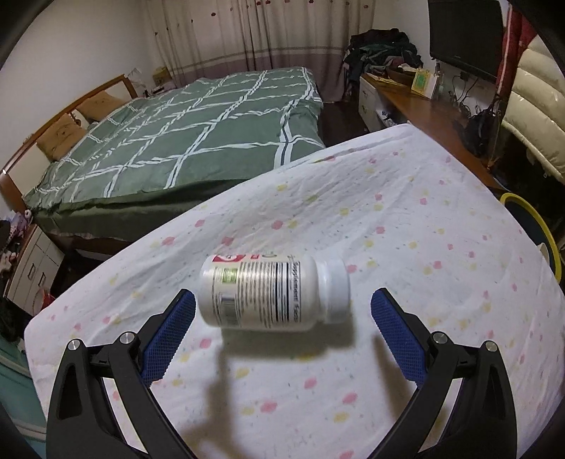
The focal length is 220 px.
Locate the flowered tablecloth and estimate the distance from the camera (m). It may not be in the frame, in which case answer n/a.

x=353, y=218, 0.18 m

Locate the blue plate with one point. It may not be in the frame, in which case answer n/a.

n/a

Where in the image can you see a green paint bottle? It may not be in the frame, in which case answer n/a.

n/a

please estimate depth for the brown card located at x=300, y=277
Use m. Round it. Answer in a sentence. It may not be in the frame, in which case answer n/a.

n/a

